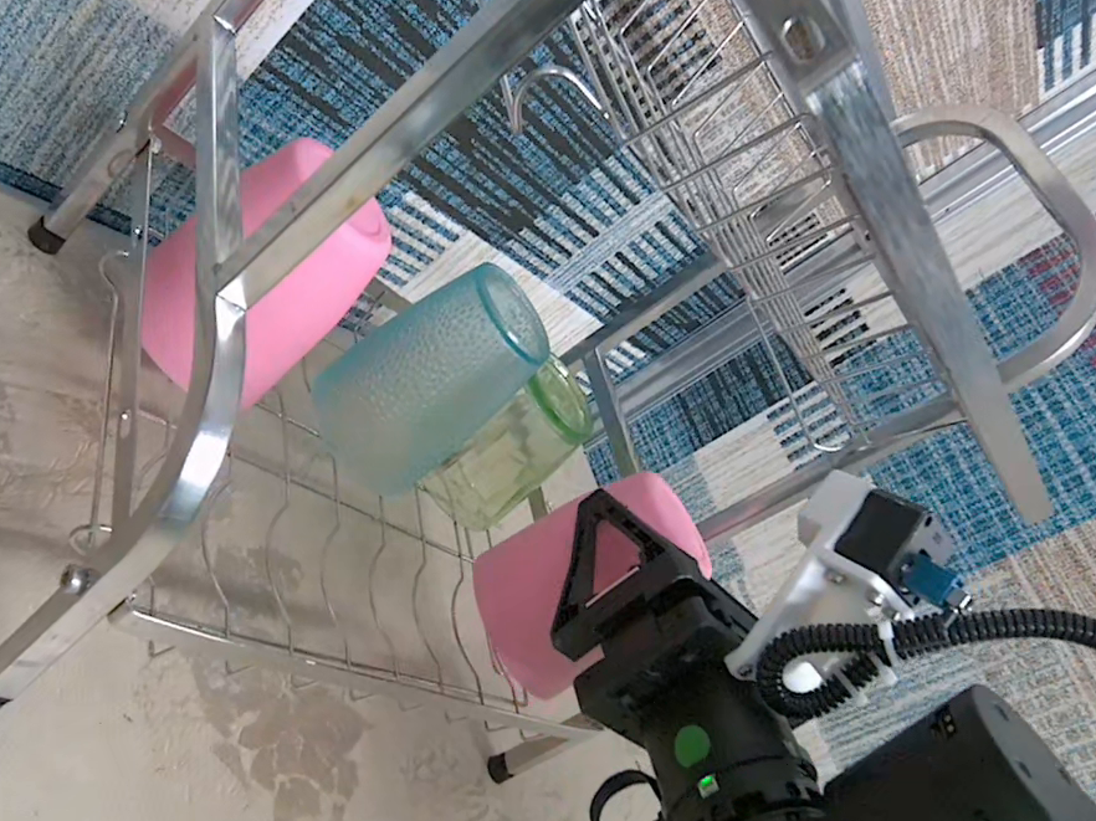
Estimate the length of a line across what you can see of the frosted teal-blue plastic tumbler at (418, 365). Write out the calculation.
Physical size ≈ 7.1 cm
Edge pixels: (385, 324), (475, 435)
Apparent size = sqrt((475 - 385)^2 + (435 - 324)^2) = 143 px
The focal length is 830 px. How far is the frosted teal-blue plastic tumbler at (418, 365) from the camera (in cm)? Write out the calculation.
Distance = focal length * physical size / apparent size = 830 * 7.1 / 143 = 41.2 cm
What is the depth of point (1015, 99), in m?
0.704
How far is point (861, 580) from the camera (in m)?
0.315
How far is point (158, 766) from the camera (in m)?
0.345
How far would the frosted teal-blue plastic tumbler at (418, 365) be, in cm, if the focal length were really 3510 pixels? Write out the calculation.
Distance = focal length * physical size / apparent size = 3510 * 7.1 / 143 = 174.3 cm
